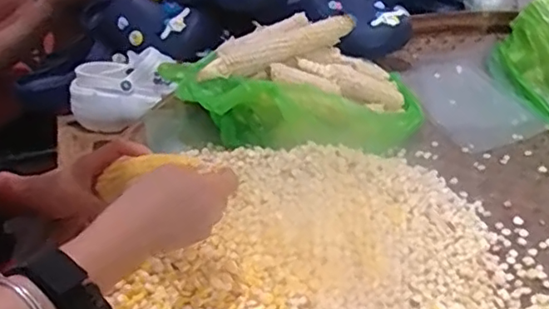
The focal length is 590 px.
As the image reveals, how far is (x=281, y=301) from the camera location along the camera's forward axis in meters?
0.552

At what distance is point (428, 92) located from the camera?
973mm

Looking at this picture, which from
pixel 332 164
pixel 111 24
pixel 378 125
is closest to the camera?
pixel 332 164

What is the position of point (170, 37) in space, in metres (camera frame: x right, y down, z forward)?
(-0.170, -0.194, 0.997)

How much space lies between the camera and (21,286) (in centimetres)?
38.6

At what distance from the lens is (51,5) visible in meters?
1.167

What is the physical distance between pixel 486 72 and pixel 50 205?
0.744m

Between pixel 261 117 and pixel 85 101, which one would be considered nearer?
pixel 261 117

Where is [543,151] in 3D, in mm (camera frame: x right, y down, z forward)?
(388, -5, 824)

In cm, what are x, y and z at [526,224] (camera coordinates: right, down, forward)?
(28.3, 7.9, 64.7)

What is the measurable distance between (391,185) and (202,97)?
295 mm

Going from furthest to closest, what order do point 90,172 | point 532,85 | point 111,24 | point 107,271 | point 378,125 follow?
point 111,24 > point 532,85 > point 378,125 > point 90,172 > point 107,271

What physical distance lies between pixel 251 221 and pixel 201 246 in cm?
6.5

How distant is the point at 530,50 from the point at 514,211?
15.15 inches

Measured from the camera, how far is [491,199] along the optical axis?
0.694 metres

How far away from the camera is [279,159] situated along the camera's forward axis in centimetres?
77.1

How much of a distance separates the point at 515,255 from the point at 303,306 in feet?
0.771

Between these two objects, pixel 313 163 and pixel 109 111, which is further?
pixel 109 111

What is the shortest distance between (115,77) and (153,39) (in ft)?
0.319

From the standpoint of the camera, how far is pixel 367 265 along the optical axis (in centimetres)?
58.5

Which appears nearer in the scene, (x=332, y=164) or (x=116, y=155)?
(x=116, y=155)

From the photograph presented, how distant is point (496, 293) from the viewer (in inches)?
21.85

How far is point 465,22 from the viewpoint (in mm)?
1134
